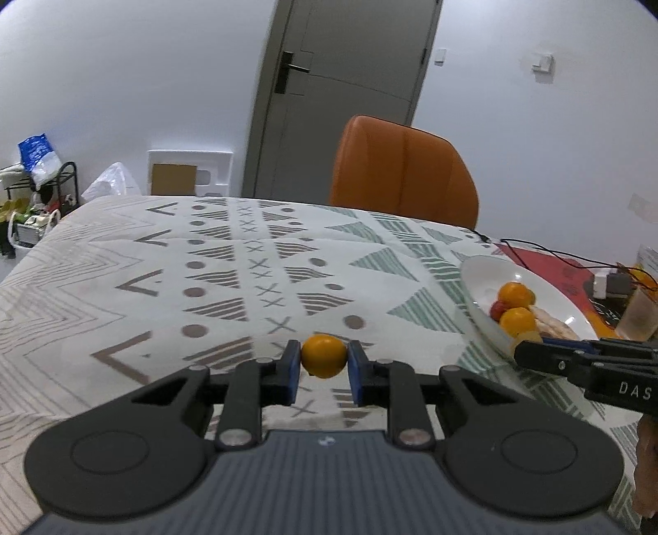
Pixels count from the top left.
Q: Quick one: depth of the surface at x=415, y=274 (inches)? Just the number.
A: 13.7
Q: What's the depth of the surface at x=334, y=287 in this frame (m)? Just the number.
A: 0.287
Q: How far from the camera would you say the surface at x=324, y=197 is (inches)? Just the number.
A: 68.2
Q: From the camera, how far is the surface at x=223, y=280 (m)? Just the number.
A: 0.263
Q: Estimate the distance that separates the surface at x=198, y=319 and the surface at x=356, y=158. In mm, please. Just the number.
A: 552
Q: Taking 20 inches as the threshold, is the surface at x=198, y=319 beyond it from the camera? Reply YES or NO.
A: NO.
